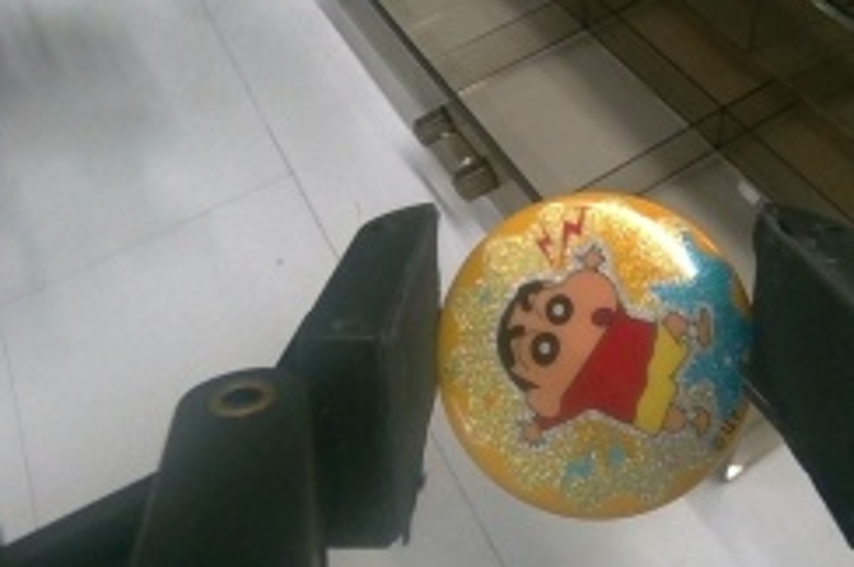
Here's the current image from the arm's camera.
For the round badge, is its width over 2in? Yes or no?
no

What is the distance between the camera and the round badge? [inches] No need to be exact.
3in from the camera.

